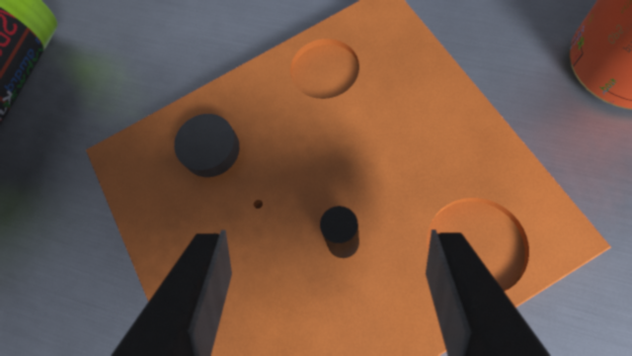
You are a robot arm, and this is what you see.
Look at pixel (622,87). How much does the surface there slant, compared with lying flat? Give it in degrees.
90
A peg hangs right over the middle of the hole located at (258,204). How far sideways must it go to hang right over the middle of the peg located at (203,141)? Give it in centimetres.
3.5
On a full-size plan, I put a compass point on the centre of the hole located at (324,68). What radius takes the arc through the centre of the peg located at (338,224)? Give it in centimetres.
8.4
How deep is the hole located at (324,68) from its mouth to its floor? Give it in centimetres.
0.5
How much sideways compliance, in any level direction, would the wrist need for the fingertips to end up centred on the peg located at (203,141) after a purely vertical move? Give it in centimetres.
7.9
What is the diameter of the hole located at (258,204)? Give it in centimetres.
0.4
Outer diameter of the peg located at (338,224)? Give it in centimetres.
1.3
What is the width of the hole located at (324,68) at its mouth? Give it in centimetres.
3.3
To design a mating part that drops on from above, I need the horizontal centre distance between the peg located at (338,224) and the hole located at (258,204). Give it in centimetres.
4.0
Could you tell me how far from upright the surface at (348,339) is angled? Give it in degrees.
90
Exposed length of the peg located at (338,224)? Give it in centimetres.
3.1
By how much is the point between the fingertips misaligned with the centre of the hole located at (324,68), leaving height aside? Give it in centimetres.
9.5
